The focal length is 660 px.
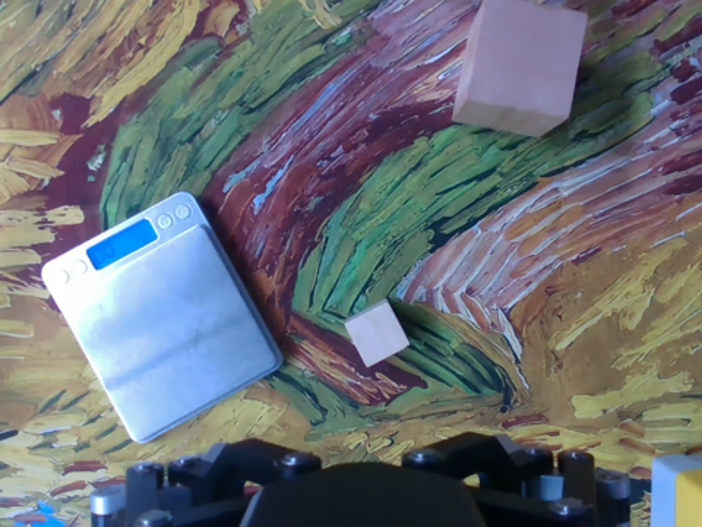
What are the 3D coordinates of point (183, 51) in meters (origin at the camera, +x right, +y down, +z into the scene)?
(-0.106, -0.134, 0.424)

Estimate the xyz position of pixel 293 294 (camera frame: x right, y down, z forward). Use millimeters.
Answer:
(-37, 20, 424)

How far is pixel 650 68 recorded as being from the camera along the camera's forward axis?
0.418 m

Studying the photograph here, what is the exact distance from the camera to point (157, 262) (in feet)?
1.355

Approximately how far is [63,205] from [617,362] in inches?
14.43

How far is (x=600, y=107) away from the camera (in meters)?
0.419

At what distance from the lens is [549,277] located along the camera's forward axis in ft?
1.382

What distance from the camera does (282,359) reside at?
42.5 cm

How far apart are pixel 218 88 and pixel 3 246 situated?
0.168 m

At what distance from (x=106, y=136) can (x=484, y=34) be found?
0.792 feet

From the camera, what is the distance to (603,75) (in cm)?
41.9

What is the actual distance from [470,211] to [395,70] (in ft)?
0.334

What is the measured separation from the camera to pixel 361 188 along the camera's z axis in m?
0.423

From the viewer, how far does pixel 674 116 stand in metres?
0.419

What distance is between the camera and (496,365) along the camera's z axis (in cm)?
42.2

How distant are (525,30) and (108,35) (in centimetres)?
25.7

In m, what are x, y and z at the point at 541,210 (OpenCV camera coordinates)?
(0.123, -0.034, 0.421)
